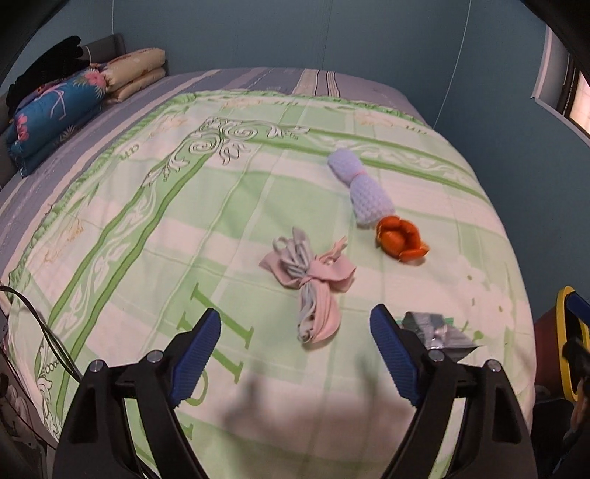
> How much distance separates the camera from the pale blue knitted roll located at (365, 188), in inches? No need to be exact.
11 inches
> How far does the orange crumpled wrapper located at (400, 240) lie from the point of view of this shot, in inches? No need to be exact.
10 inches
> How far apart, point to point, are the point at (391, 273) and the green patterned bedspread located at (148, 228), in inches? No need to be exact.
13 inches
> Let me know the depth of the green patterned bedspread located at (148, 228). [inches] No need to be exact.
10 inches
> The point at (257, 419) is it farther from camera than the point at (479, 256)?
no
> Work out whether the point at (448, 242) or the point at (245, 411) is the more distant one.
the point at (448, 242)
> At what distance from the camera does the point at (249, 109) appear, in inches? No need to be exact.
19 inches
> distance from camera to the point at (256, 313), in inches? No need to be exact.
8 inches
